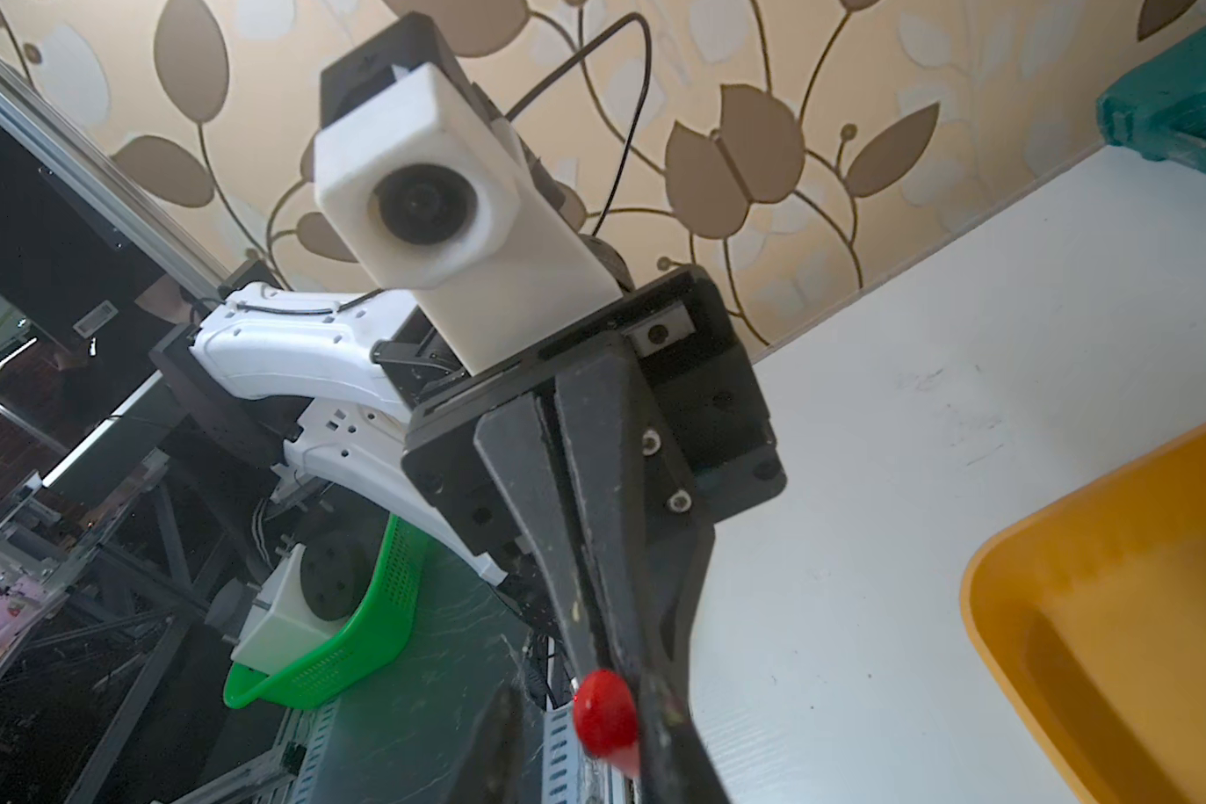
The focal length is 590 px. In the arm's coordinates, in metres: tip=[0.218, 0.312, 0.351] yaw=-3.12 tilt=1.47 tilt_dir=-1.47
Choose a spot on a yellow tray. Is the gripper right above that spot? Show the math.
Yellow tray: at (1192, 647)
Where the gripper would land: (596, 736)
Gap right in the image ≈ 0.152 m
Gap up in the image ≈ 0.137 m
Image right, in the arm's axes = (cos(yaw), sin(yaw)) = (cos(-3.12), sin(-3.12)) = (-1.000, -0.022)
Image up, in the arm's axes = (-sin(yaw), cos(yaw)) = (0.022, -1.000)
Move = gap right · image right + gap up · image up = 0.152 · (-1.000, -0.022) + 0.137 · (0.022, -1.000) = (-0.149, -0.140) m
Target = tip + move = (0.218, 0.312) + (-0.149, -0.140) = (0.069, 0.172) m
Distance to move = √((-0.149)² + (-0.140)²) = 0.204 m
Lined up (within 0.02 m)? 0.204 ≥ 0.02, so no
